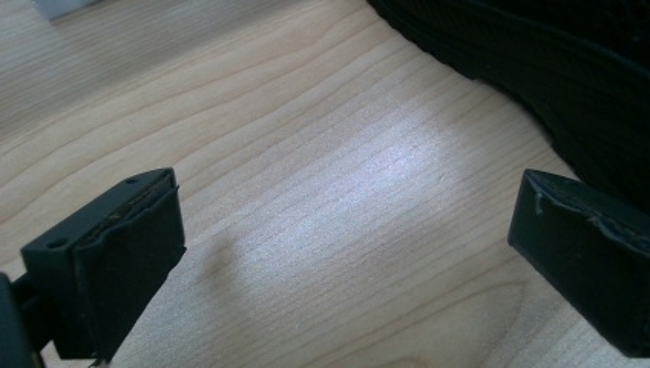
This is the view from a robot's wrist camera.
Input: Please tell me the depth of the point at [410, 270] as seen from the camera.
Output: Approximately 10.8 cm.
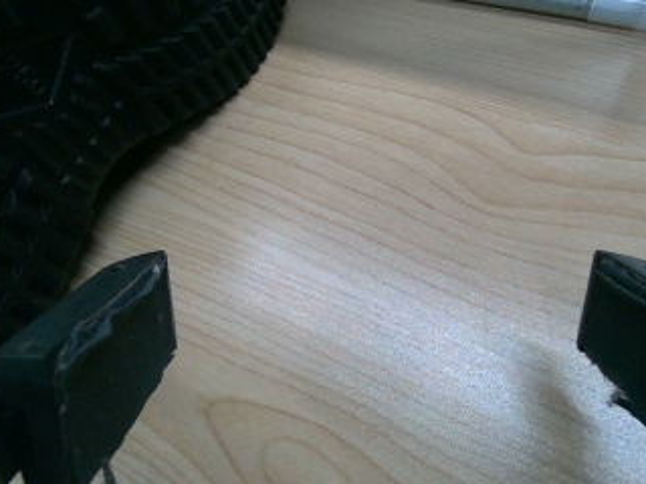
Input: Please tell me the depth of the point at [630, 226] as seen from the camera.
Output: Approximately 12.7 cm.
